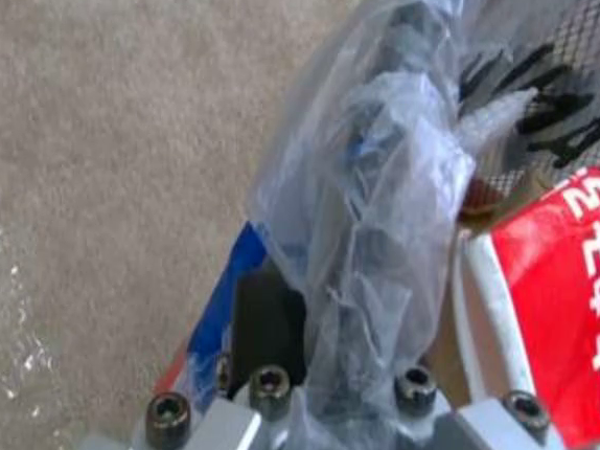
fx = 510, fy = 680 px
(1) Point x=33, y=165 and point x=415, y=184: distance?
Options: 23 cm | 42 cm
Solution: 42 cm
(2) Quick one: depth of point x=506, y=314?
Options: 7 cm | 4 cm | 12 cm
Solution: 12 cm
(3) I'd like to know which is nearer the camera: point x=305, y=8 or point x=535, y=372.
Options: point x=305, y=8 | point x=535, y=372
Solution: point x=535, y=372
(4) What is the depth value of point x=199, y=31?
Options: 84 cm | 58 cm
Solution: 58 cm
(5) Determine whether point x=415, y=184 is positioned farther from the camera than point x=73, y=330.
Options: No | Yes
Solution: No
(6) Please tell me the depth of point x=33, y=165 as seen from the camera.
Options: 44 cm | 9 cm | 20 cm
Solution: 44 cm
